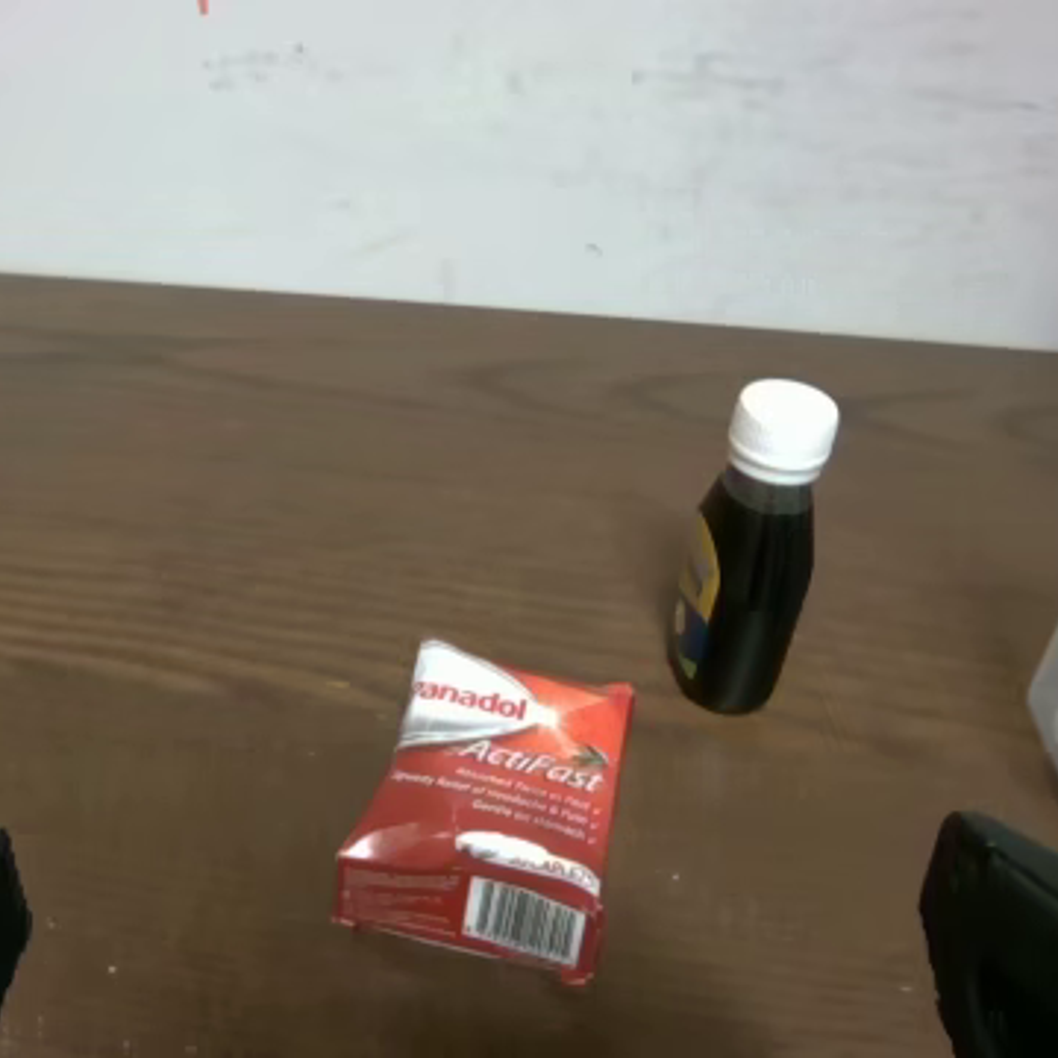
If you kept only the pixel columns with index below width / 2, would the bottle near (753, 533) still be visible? No
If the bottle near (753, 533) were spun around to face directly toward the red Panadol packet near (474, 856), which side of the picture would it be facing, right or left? Left
